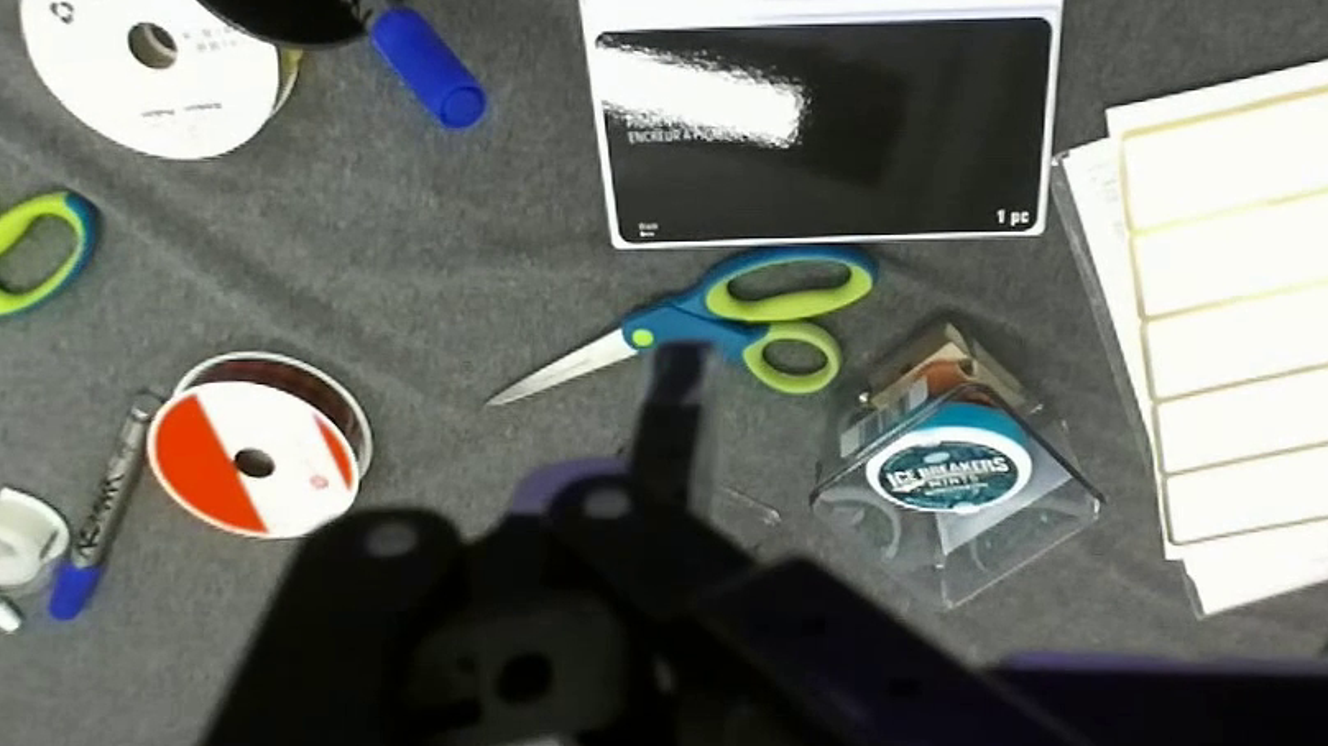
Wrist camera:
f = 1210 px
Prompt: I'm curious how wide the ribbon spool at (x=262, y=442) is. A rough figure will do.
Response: 10 cm

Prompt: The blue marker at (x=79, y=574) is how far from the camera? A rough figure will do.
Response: 66 cm

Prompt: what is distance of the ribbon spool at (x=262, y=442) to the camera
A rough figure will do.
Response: 60 cm

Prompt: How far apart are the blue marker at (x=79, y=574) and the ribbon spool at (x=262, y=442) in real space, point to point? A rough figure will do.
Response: 16 cm

